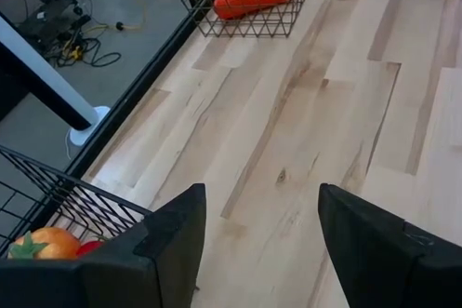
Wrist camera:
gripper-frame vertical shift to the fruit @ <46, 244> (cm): down 14.7
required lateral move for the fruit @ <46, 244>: left
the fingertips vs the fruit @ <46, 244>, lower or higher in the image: higher
